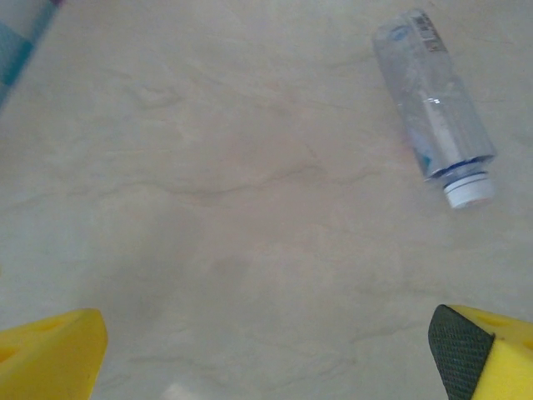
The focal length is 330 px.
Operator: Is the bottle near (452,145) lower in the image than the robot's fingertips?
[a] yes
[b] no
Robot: b
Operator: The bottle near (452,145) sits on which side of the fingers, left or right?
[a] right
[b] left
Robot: a
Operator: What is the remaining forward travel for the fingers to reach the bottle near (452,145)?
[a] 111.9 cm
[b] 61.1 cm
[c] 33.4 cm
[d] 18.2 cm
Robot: d
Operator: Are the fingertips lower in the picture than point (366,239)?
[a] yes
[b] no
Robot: a
